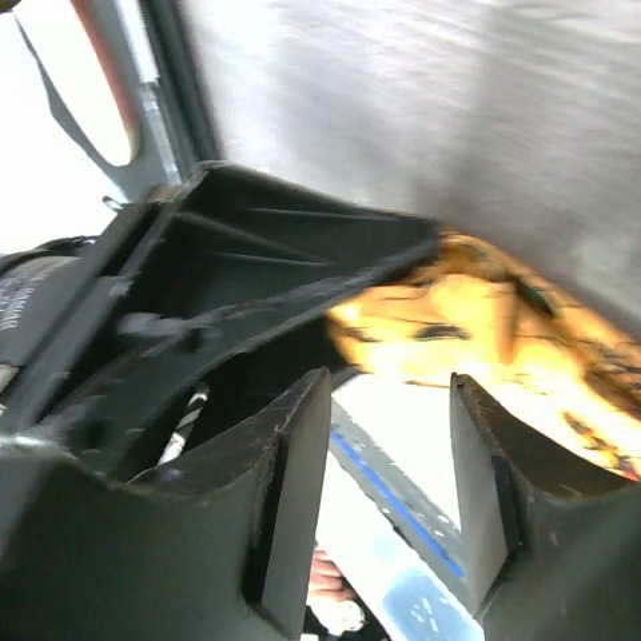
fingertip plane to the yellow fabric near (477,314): 2.0 cm
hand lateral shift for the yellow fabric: right by 2.7 cm
